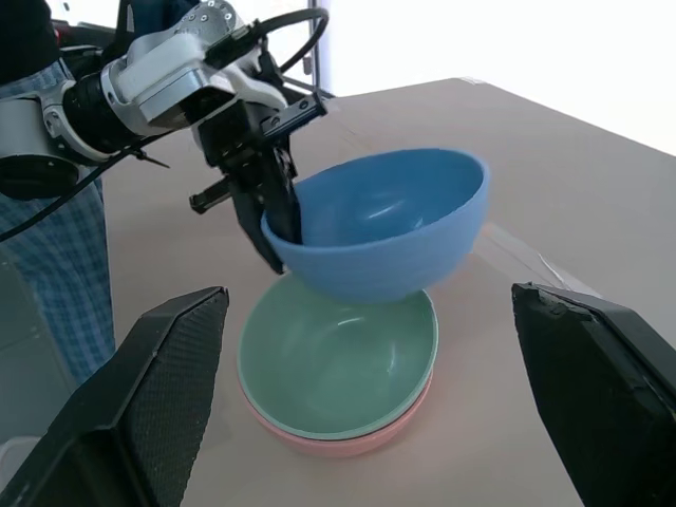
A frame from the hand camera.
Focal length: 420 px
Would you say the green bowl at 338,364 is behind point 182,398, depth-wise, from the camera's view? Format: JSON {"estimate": true}
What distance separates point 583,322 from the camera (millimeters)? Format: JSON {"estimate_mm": 72}
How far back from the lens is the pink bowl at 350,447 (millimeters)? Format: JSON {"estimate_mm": 235}
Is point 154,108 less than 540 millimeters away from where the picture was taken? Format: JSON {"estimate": true}
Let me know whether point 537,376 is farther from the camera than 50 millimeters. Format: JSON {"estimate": true}
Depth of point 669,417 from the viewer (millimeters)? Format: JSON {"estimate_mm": 55}
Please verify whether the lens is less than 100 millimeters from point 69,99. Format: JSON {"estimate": false}
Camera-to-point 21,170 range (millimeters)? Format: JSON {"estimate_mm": 292}
